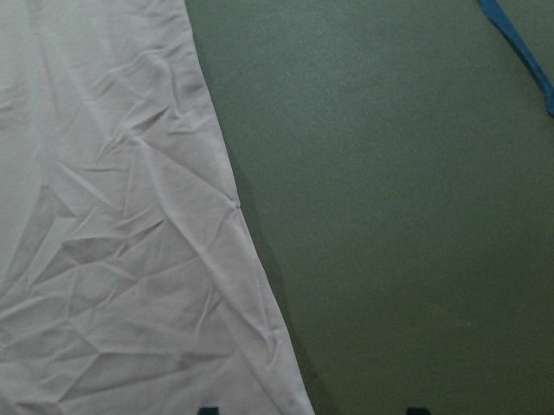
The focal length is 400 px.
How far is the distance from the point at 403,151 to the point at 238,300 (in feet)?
0.384

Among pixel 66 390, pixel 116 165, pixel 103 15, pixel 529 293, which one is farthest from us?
pixel 103 15

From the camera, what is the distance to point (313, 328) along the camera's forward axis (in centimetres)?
19.6

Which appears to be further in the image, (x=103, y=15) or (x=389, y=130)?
(x=103, y=15)

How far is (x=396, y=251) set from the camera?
0.200m

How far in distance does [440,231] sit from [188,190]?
136 mm

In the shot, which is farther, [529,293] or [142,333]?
[142,333]

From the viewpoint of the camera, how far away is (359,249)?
0.667ft

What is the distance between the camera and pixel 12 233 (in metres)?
0.239

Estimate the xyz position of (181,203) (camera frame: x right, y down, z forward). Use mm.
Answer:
(-55, -1, 226)

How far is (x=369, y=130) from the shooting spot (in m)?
0.221

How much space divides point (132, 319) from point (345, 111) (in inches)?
6.41

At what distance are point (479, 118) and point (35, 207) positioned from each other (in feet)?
0.852

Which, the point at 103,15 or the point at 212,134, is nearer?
the point at 212,134

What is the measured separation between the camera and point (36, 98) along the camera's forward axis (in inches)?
10.47

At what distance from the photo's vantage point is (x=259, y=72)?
244 millimetres

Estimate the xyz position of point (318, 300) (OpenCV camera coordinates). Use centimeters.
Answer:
(2.0, 4.7, 19.9)

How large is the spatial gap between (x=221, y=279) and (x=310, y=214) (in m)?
0.058

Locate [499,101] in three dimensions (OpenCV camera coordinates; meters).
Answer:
(0.118, -0.056, 0.213)

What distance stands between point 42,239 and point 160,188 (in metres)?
0.076

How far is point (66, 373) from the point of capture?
0.210m

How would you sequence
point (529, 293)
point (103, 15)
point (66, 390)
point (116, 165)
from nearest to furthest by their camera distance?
point (529, 293)
point (66, 390)
point (116, 165)
point (103, 15)

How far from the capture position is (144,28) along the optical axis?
26.8 centimetres
